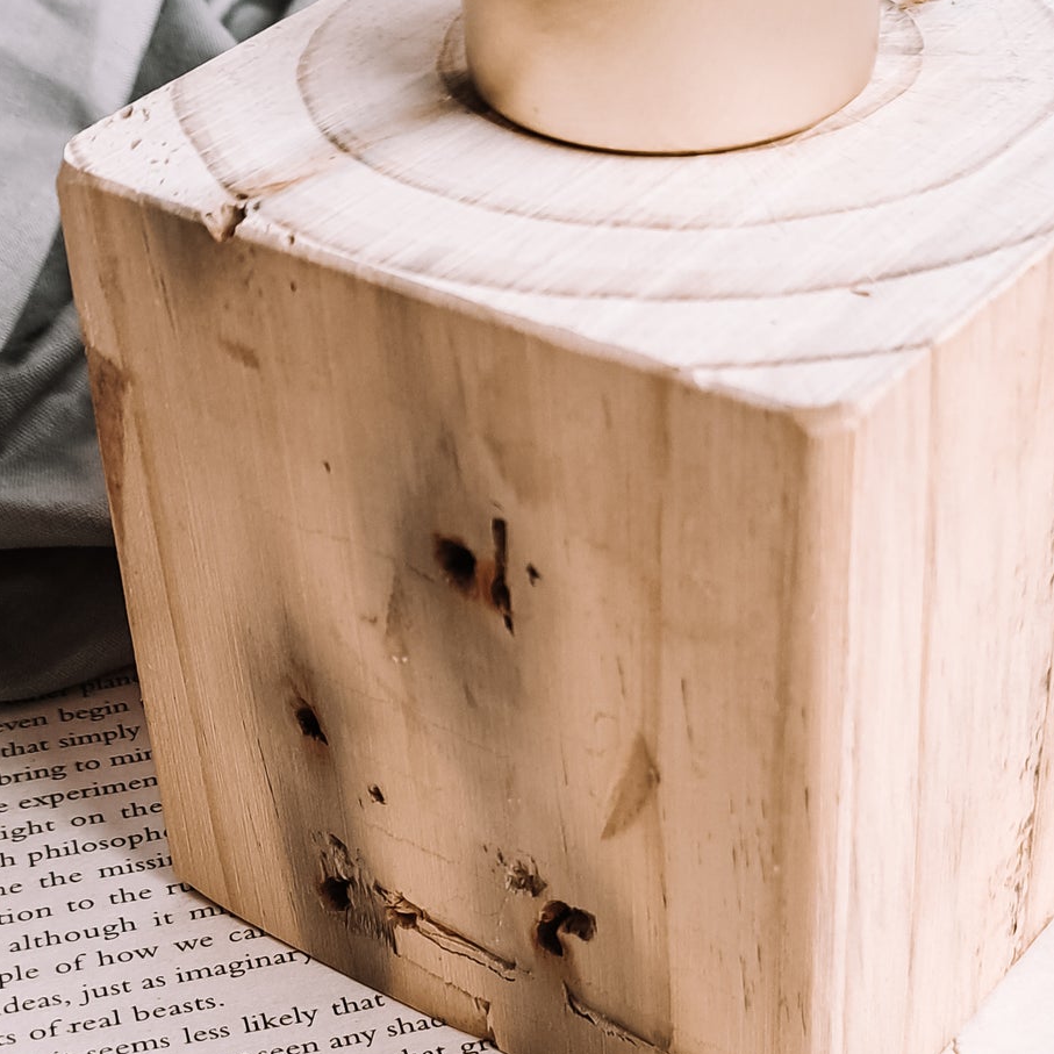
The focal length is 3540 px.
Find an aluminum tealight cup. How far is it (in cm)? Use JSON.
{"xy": [673, 33], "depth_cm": 33.2}
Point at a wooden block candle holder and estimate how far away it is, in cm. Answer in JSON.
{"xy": [679, 517], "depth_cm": 32.0}
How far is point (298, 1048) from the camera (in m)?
0.386
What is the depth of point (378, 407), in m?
0.335
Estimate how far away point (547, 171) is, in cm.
34.0
